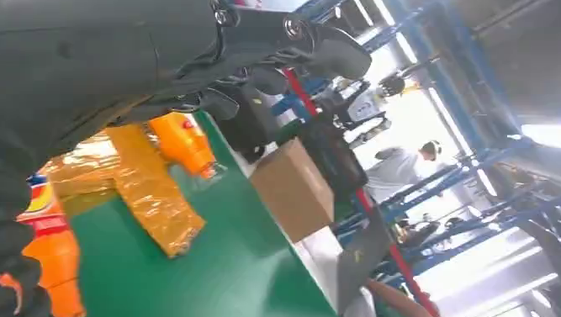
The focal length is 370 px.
- From where this photo was taken, how far away is the spot at x=300, y=179?
- About 917 mm
- When you look at this picture and think about how far things are from the camera, which would you say is nearer, the spot at x=327, y=136 or the spot at x=245, y=127?
- The spot at x=245, y=127
- distance camera the spot at x=147, y=225
- About 452 mm
- How far does the camera sit from the spot at x=233, y=129?
- About 964 mm
- the depth at the spot at x=33, y=217?
- About 237 mm
- Could you estimate how far the spot at x=177, y=140 is from the camera?
- About 559 mm
